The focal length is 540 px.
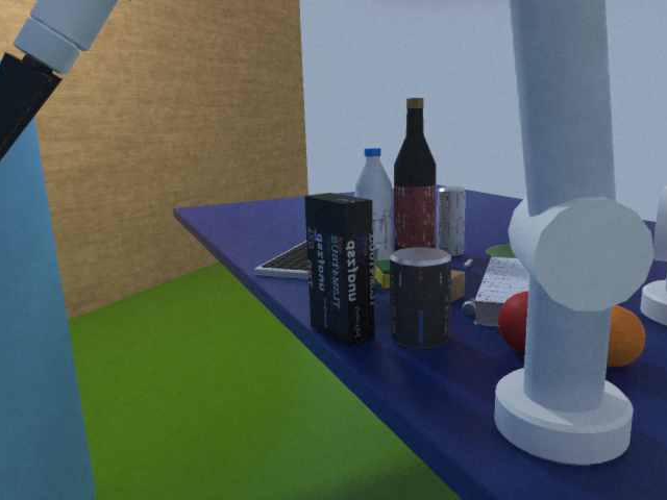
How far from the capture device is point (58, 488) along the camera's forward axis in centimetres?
93.2

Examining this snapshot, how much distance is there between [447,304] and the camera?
63.6cm

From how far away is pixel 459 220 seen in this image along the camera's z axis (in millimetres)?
1022

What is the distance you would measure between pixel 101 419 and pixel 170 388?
32.4cm

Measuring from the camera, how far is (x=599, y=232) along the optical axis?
0.379 m

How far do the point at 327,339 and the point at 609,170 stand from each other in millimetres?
400

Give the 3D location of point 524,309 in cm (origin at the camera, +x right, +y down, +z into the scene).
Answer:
(21.2, 6.6, 58.6)

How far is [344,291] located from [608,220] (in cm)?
33.0

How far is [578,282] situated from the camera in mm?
389

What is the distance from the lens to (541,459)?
0.427 m

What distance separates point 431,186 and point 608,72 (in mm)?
567

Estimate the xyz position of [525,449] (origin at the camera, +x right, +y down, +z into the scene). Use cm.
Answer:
(15.7, 16.3, 43.3)

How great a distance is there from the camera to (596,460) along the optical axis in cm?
41.3

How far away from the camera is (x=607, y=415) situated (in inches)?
16.64

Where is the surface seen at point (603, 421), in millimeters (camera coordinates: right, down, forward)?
(213, 135, 414)

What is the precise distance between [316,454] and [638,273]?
69.45 inches

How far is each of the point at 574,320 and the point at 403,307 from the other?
0.802 ft

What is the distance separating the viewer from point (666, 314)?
2.191 feet
